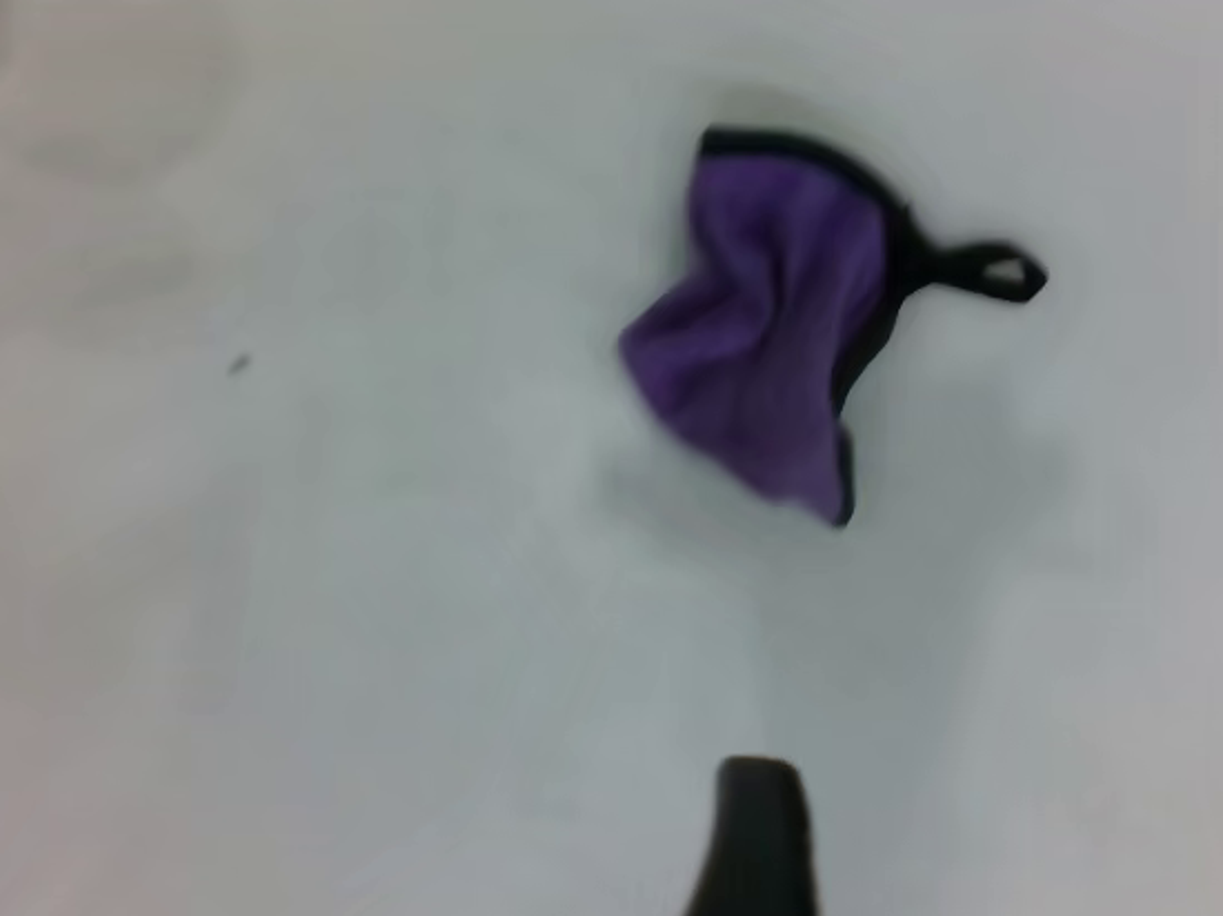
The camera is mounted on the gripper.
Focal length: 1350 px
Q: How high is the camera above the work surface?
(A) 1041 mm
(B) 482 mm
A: (B)
